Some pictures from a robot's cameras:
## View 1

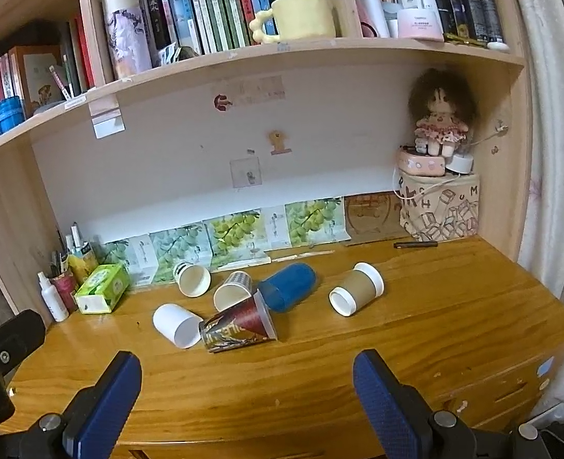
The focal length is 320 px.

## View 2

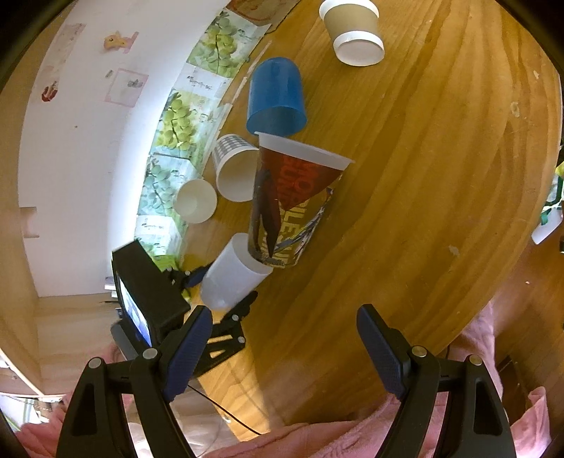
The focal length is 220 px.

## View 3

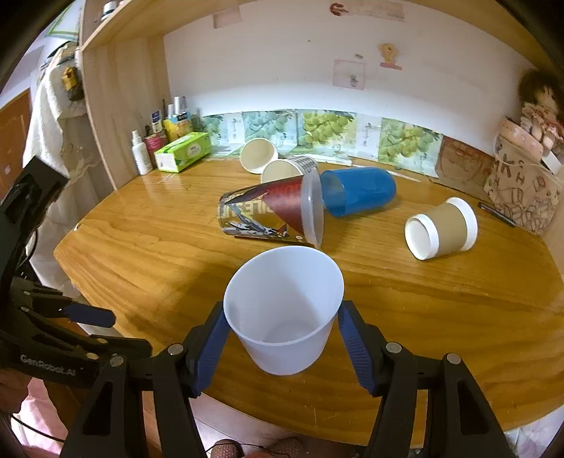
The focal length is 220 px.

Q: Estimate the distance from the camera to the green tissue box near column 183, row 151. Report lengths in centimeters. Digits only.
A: 43.9
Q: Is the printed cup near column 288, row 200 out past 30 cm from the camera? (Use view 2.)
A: no
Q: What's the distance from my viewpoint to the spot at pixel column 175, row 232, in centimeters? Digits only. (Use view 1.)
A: 79.1
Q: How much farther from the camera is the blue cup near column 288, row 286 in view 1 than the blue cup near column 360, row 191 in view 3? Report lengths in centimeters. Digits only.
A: 30.0
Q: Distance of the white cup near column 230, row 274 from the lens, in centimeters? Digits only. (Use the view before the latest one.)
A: 21.6
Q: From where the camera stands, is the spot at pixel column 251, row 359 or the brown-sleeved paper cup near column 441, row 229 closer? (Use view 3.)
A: spot at pixel column 251, row 359
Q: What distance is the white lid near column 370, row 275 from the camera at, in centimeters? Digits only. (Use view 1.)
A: 53.4
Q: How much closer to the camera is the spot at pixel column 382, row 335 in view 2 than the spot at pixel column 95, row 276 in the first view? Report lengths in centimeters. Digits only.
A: 58.7
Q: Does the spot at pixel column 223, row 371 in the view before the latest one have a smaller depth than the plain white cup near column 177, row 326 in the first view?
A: yes
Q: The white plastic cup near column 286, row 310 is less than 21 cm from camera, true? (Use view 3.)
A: yes
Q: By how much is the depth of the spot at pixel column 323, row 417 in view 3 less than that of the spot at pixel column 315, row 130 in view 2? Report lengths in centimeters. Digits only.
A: 8.6
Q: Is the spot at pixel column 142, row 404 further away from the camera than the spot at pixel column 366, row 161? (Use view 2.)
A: no
